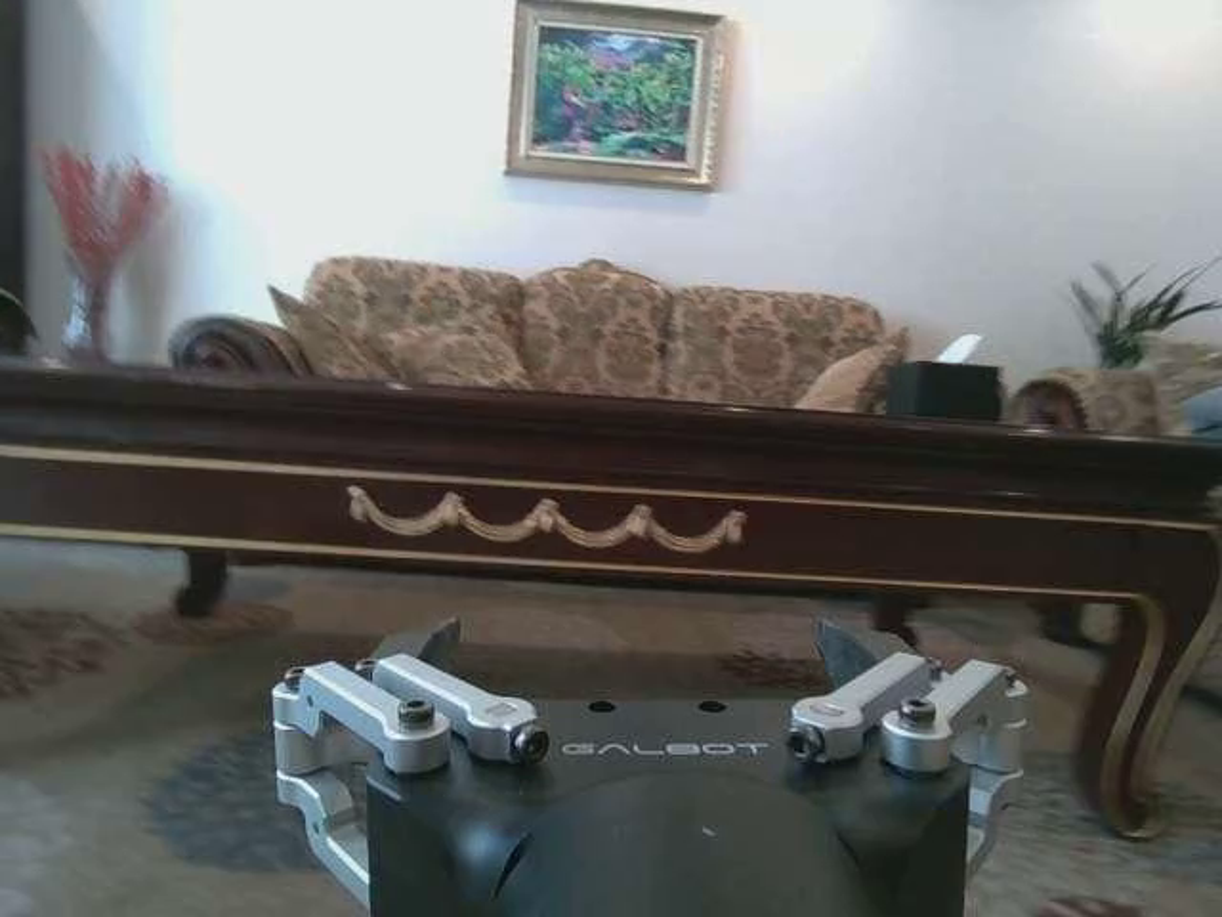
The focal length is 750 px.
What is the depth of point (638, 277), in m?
2.717
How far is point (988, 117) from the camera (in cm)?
291.2
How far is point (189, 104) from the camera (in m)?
2.795
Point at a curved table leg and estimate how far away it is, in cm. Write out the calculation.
Pixel: (1169, 625)
Endpoints: (1110, 823), (1187, 544)
Size in pixels = sqrt((1187 - 1110)^2 + (823 - 544)^2) = 289 px
Actual size ≈ 36.7 cm
Depth = focal length * actual size / size in pixels = 750 * 36.7 / 289 = 95.2 cm
